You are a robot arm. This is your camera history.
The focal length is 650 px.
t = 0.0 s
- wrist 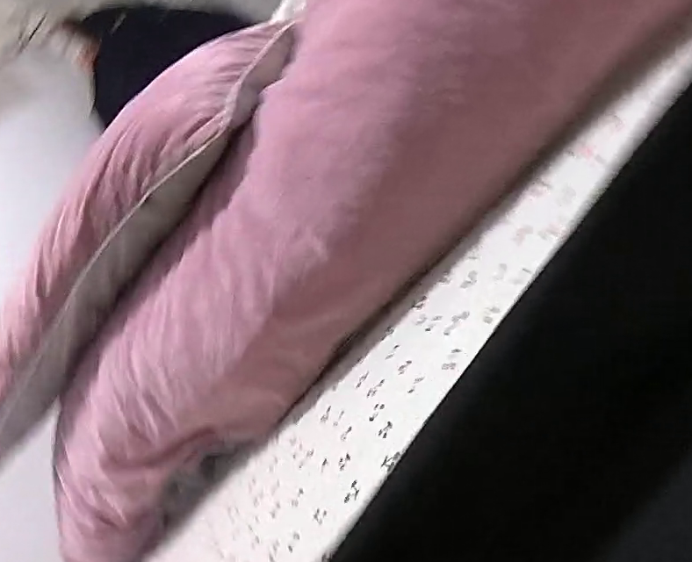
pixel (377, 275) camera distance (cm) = 46
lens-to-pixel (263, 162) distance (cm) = 48
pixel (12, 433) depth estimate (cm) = 80
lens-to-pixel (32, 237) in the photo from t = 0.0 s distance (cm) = 188
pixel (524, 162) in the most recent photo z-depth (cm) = 42
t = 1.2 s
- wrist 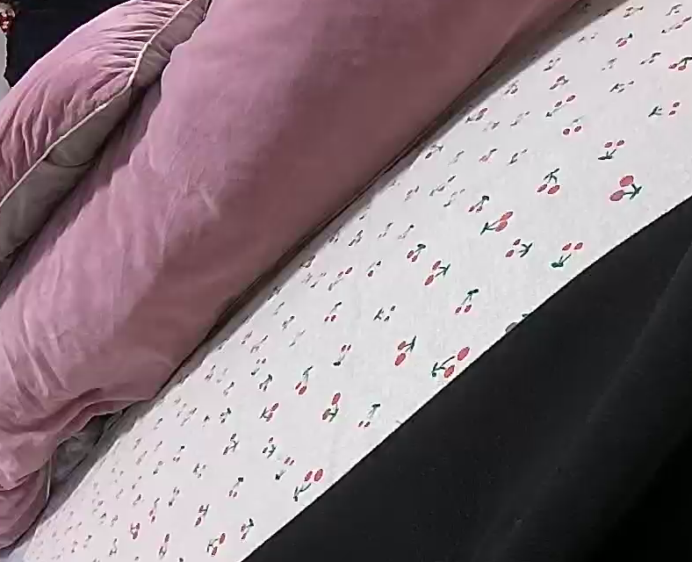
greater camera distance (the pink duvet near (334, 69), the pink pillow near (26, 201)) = pink pillow
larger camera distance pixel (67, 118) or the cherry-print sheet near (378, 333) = pixel (67, 118)
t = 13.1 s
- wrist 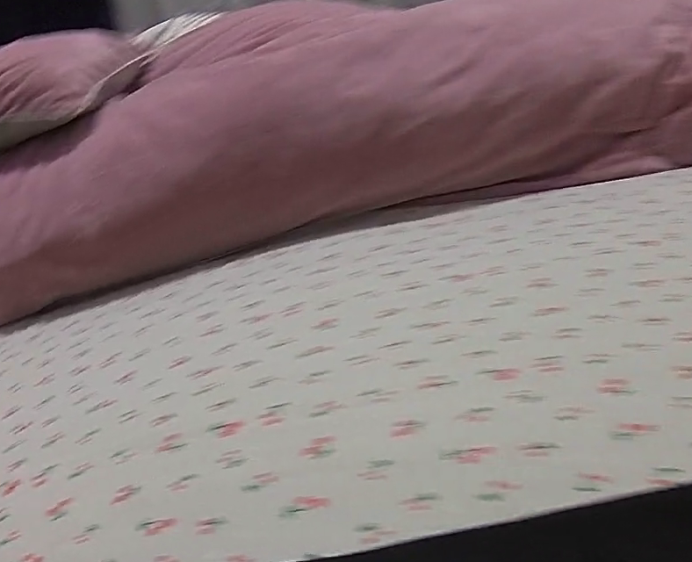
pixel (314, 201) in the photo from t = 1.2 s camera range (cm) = 45
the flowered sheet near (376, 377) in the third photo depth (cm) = 35
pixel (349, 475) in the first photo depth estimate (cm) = 33
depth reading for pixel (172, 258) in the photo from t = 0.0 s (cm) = 57
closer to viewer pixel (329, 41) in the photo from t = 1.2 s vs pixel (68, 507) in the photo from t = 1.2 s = pixel (329, 41) in the photo from t = 1.2 s
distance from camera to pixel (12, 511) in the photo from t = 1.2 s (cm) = 69
